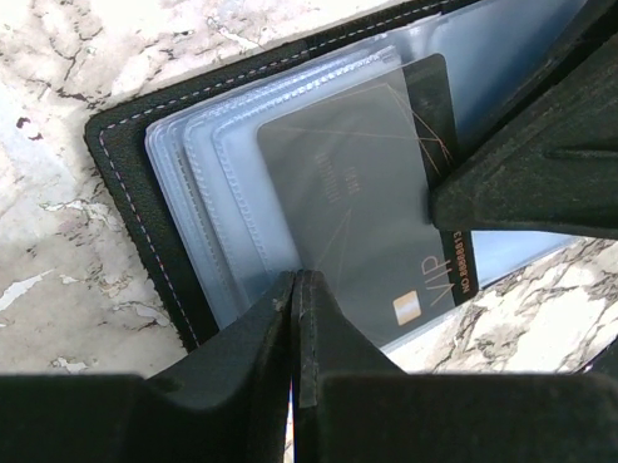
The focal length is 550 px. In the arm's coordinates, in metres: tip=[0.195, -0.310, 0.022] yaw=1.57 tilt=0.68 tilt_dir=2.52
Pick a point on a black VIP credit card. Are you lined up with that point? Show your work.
Black VIP credit card: at (359, 151)
Going straight down, the gripper lands at: (278, 263)
Offset right in the image ≈ 0.022 m
Offset up in the image ≈ 0.034 m
Image right, in the arm's axes = (cos(yaw), sin(yaw)) = (cos(1.57), sin(1.57)) = (0.001, 1.000)
Image up, in the arm's axes = (-sin(yaw), cos(yaw)) = (-1.000, 0.001)
Move = offset right × image right + offset up × image up = 0.022 × (0.001, 1.000) + 0.034 × (-1.000, 0.001) = (-0.034, 0.022) m
Target = tip + move = (0.195, -0.310) + (-0.034, 0.022) = (0.161, -0.288) m
Length of the move = √((-0.034)² + 0.022²) = 0.040 m
Lined up (within 0.02 m)? 0.040 ≥ 0.02, so no
